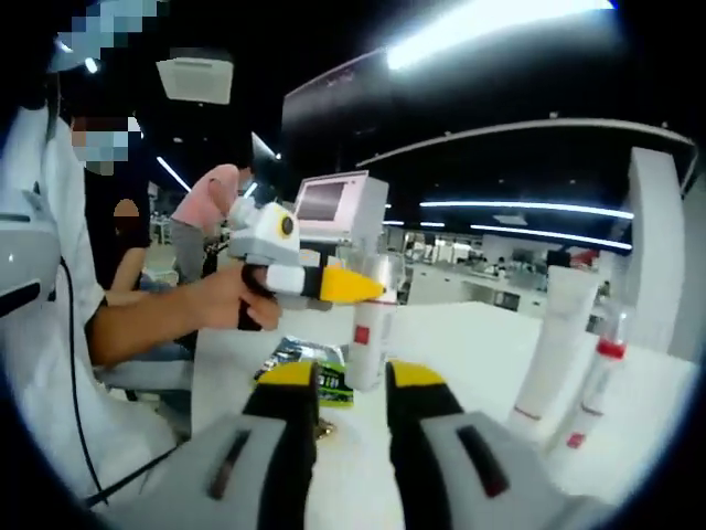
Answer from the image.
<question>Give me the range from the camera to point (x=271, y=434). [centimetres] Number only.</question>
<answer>5.5</answer>
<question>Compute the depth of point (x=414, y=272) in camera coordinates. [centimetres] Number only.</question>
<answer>324.7</answer>
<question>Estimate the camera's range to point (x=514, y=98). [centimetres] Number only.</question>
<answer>149.2</answer>
